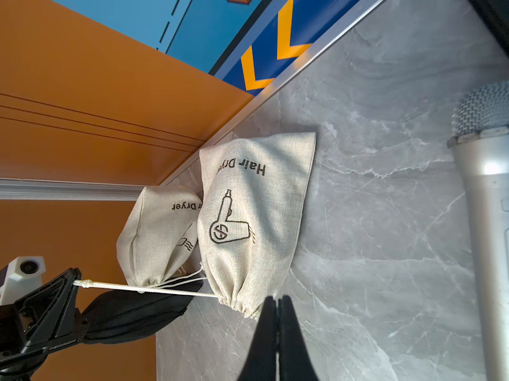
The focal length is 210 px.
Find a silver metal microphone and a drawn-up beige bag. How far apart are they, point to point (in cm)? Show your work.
Silver metal microphone: at (498, 144), depth ≈ 13.0 cm
Drawn-up beige bag: at (256, 172), depth ≈ 27.7 cm
Gap in the image plane ≈ 16.2 cm
Depth gap = 27.7 − 13.0 = 14.7 cm
Straight-line distance = √(gap in the image plane² + depth gap²) = √(16.2² + 14.7²) = 21.9 cm
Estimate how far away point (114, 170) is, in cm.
62.3
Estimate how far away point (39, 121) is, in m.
0.386
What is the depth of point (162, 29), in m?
0.271
